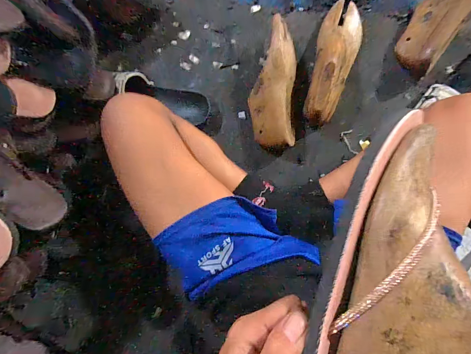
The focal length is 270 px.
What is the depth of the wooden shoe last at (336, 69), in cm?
50.2
